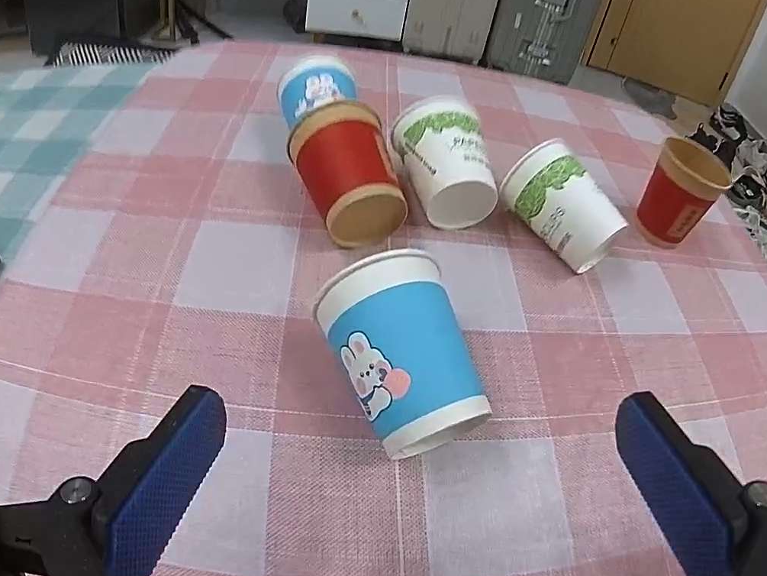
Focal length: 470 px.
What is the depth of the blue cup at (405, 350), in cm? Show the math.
Physical size ≈ 5.7 cm
Edges: (349, 379), (457, 324)
Size in the image = √((457 − 349)² + (379 − 324)²) = 121 px
Distance = focal length × physical size ÷ size in the image = 470 × 5.7 ÷ 121 = 22.1 cm
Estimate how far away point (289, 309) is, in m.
0.277
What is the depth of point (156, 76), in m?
0.447
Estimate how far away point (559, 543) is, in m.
0.204
